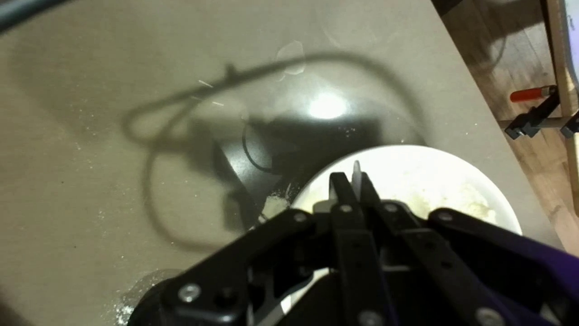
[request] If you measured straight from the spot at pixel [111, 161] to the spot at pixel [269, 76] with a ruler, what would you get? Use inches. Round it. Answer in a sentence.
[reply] It's about 6 inches.
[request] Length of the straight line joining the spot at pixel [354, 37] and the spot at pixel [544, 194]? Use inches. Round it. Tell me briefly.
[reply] Around 53 inches.
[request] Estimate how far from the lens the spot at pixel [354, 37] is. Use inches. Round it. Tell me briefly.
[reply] 11 inches or so.
